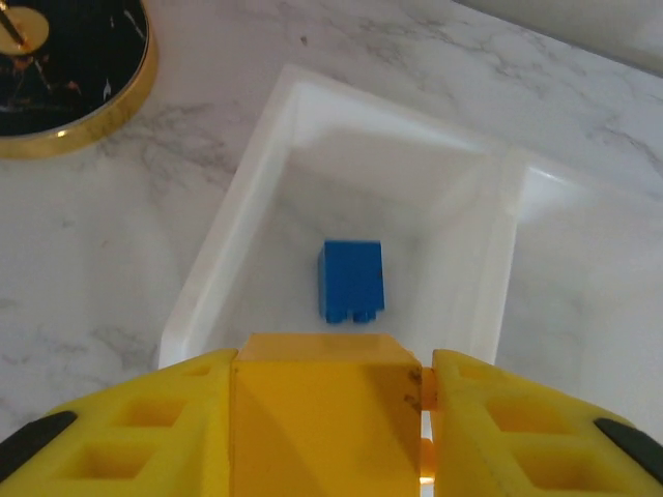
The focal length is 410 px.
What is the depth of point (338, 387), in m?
0.08
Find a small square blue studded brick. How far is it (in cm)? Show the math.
Pixel: (350, 284)
Opposite edges: (319, 282), (382, 280)
Size in pixels = sqrt((382 - 319)**2 + (282 - 280)**2) = 63 px
Actual size ~ 3.4 cm
Depth = focal length * actual size / size in pixels = 410 * 3.4 / 63 = 22.1 cm
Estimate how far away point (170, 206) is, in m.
0.25
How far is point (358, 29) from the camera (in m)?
0.31
